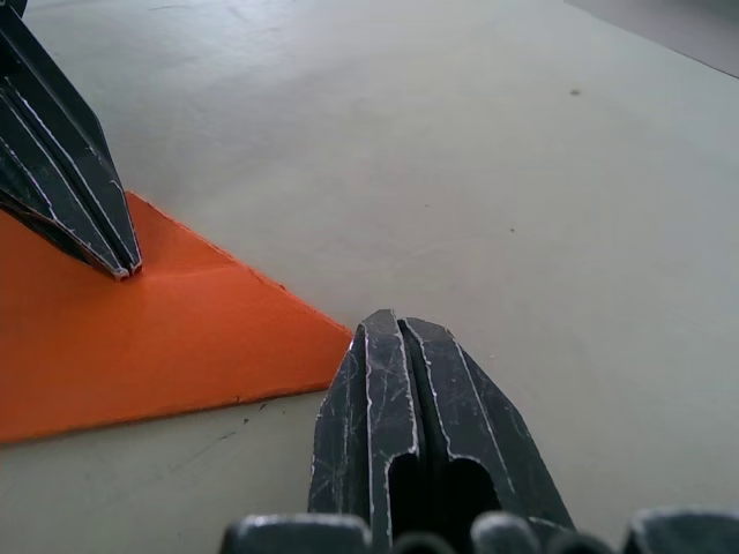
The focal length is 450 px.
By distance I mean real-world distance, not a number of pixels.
What's the spatial distance between the spot at pixel 97,423 and the spot at pixel 498,246?
4.4 inches.
I'm wondering how far the spot at pixel 136,471 is from the spot at pixel 255,225.
2.8 inches.
How far off is the spot at pixel 97,423 from whoever took this picture?
3.6 inches.
Distance of the spot at pixel 420,227 relative to the spot at pixel 293,82?
3.7 inches.
